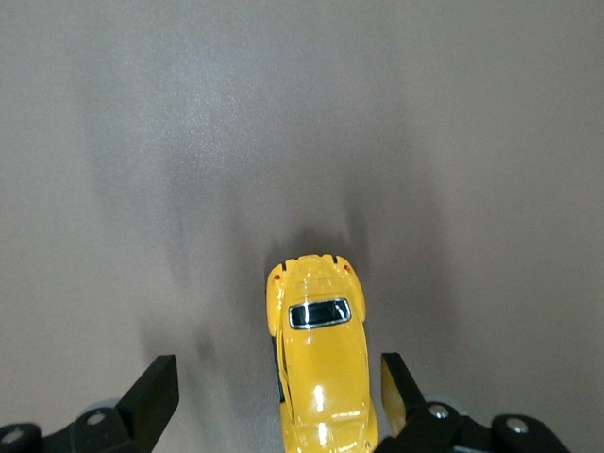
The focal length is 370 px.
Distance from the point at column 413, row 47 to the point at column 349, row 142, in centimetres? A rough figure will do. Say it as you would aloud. Six centimetres
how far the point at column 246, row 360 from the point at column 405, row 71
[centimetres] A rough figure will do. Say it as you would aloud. Seventeen centimetres
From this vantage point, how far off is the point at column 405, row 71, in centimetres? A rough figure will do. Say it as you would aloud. Eighteen centimetres
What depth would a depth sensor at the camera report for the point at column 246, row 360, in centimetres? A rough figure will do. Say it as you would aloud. Nineteen centimetres
